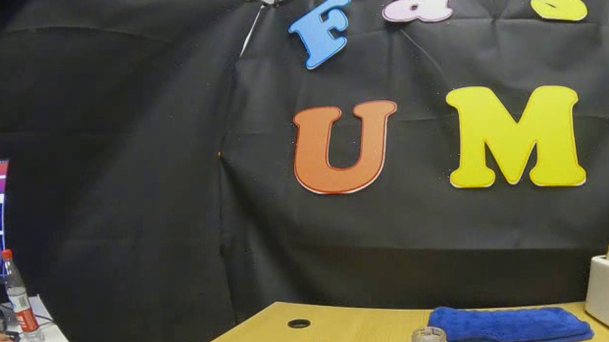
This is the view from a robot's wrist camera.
How far is the folded blue towel seen at 510,324 located from pixel 591,75 (inches)? Number only.
=> 28.8
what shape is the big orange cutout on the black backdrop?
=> the letter u
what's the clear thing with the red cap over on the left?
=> it's a plastic bottle with a red label.
I'd like the distance from the camera to pixel 599,254. (in inches) Number only.
=> 17.3
How far off is the folded blue towel seen at 510,324 from whoever took this picture (inches)? Number only.
=> 15.9
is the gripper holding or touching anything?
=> no gripper can be seen in the photo, and nothing looks like it's being held.
